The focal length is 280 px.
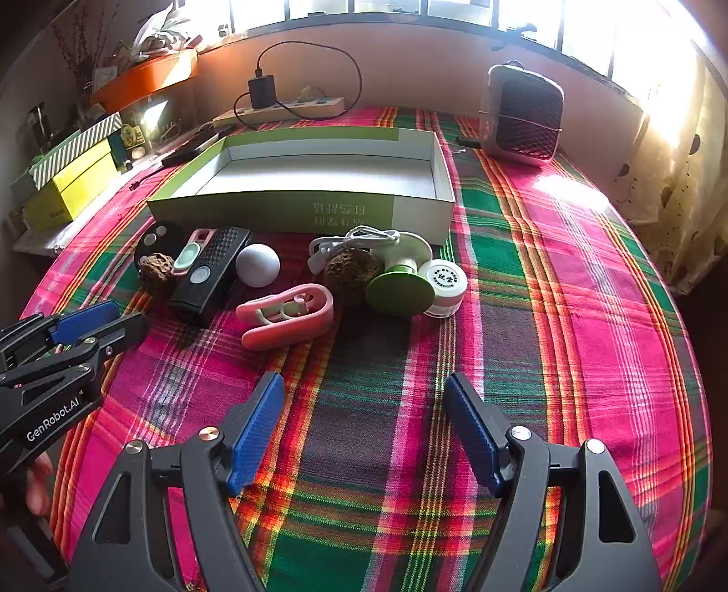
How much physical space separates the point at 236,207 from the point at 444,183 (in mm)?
152

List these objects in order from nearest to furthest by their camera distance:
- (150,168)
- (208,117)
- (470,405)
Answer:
(470,405) → (150,168) → (208,117)

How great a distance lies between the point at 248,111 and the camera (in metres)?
0.408

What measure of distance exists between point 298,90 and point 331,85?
0.075m

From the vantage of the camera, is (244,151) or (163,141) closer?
(244,151)

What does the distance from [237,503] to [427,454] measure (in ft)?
0.277

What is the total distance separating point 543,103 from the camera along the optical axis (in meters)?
0.220

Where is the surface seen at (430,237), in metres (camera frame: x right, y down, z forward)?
(0.045, -0.045, 0.178)

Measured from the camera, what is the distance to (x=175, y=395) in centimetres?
11.6

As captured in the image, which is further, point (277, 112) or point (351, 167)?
point (277, 112)

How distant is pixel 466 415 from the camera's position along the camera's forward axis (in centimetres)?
8.9

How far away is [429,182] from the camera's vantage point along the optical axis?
9.27 inches

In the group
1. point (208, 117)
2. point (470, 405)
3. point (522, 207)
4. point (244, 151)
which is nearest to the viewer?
point (470, 405)

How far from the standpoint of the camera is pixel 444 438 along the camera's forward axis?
108 mm

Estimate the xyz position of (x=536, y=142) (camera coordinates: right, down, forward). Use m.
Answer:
(0.223, -0.208, 0.261)

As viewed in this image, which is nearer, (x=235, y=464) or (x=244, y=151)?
(x=235, y=464)

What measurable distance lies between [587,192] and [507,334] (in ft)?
1.056

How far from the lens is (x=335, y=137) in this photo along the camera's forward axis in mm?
258

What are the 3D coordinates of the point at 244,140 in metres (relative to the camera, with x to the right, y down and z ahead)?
(-0.137, -0.192, 0.265)

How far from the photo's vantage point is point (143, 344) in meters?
0.134

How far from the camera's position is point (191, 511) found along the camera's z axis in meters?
0.041

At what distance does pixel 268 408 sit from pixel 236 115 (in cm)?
53.4

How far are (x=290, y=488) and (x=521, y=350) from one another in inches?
5.21
